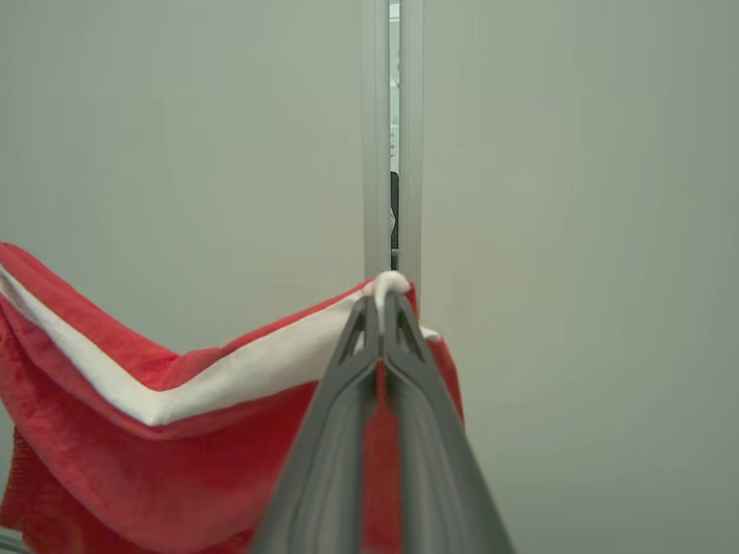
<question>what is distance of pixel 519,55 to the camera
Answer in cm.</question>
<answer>46.7 cm</answer>
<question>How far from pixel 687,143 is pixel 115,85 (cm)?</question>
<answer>78.3 cm</answer>
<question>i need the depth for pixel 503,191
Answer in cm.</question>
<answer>49.6 cm</answer>
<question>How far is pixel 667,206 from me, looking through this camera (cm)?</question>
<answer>46.1 cm</answer>
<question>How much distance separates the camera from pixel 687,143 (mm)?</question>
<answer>446 mm</answer>
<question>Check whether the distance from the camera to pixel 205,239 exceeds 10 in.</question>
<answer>yes</answer>
